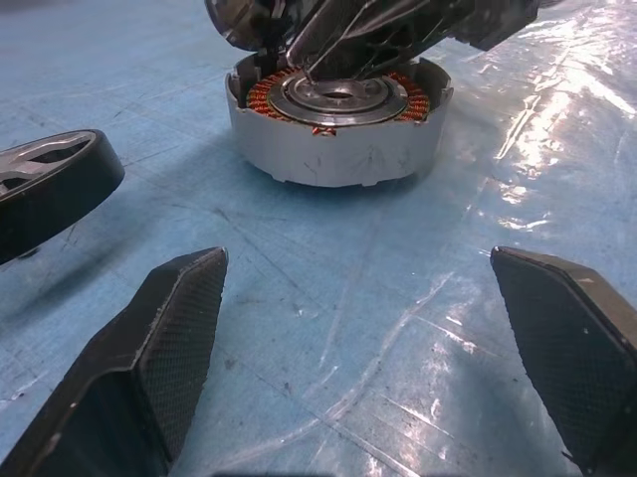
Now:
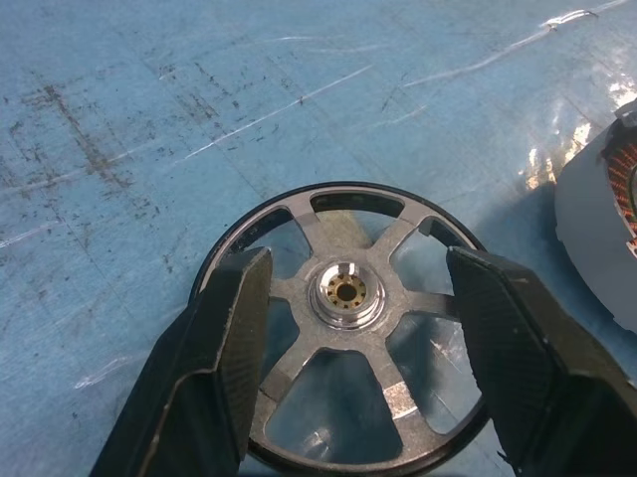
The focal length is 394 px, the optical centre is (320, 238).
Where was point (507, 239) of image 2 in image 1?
[207, 164]
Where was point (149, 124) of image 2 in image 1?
out of view
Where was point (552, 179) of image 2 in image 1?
hidden
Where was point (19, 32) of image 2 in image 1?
out of view
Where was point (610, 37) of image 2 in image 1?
hidden
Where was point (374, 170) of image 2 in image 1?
hidden
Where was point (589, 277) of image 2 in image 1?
[251, 156]
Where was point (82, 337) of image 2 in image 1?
out of view
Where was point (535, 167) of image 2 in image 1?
hidden
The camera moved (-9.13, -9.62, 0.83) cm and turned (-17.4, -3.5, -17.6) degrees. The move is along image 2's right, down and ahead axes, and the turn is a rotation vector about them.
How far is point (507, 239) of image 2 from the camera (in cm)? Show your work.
In image 1: (207, 164)
Lens distortion: small
Corrected for the turn = (207, 164) rotated by (17.4, 3.5, 17.6) degrees = (270, 0)
Disparity in y = 0 - 239 = -239 px
Pixels from centre = 0 - 238 = -238 px
Depth = (focal length * move down - pixels from centre * move ahead) / disparity = (394 * (-9.62) - (-238) * 0.83) / (-239) = (-3790.28 - (-197.54)) / (-239) = -3592.74 / (-239) = 15.0 cm
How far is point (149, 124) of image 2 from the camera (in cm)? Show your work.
In image 1: out of view, so can't triangulate
Depth: about 15.1 cm
